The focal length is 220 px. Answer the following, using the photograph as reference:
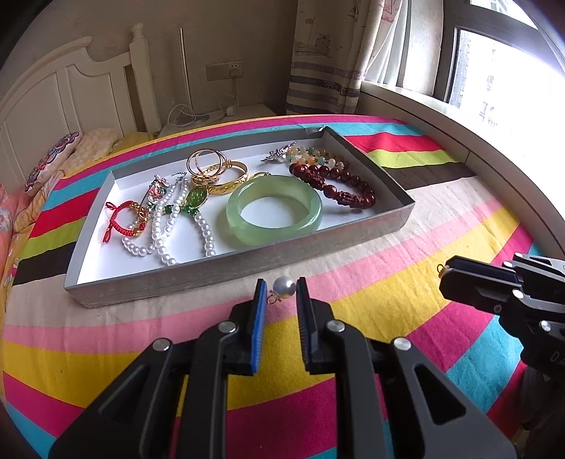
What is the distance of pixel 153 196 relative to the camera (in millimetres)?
188

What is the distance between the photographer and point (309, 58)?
0.609 m

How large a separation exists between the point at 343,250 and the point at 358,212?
0.157 ft

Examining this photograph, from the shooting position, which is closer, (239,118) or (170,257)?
(170,257)

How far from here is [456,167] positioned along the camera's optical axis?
290mm

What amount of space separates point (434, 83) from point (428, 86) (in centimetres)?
4.3

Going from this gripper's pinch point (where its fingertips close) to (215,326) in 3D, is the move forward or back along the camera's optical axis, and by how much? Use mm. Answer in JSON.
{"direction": "back", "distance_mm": 51}

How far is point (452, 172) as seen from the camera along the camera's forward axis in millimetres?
273

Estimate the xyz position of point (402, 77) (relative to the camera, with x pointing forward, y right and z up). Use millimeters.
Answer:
(548, 439, 564)

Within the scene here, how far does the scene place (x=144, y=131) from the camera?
82.8cm

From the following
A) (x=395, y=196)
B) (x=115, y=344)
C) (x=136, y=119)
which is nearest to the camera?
(x=115, y=344)

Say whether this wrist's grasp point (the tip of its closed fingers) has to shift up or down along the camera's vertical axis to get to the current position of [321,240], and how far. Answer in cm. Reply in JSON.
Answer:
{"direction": "up", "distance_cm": 2.9}

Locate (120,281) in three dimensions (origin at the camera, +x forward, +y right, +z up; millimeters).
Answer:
(109, -103, -32)

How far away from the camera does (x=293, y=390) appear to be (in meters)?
0.098

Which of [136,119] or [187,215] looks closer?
[187,215]

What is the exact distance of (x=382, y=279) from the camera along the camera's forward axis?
14.7cm

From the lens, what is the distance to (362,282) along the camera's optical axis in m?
0.147

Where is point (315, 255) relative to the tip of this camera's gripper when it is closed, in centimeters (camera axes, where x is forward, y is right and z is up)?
(2.8, 2.5, 1.8)

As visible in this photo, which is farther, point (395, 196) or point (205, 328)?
point (395, 196)

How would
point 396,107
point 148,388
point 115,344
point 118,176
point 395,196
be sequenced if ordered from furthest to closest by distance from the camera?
point 396,107
point 118,176
point 395,196
point 115,344
point 148,388

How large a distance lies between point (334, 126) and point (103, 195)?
372mm

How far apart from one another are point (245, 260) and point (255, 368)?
0.075 m

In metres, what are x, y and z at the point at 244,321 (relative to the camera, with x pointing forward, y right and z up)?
(0.087, -0.016, -0.038)

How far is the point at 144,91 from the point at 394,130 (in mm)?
1006

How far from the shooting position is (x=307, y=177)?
0.182 meters

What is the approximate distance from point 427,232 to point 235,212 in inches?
7.11

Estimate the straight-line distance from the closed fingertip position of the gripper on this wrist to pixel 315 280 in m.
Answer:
0.030
